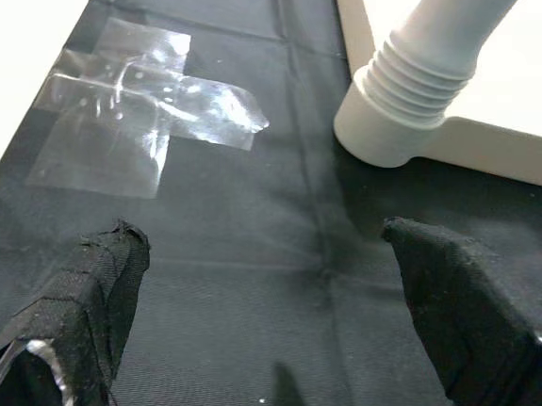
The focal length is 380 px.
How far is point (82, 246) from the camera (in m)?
0.081
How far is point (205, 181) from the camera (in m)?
0.189
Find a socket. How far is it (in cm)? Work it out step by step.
Location: (415, 88)
Edges: (391, 31), (469, 81)
Size in pixels = sqrt((469 - 391)**2 + (81 - 31)**2) = 93 px
Actual size ~ 4.6 cm
Depth = focal length * actual size / size in pixels = 380 * 4.6 / 93 = 18.8 cm
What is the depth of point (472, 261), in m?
0.071
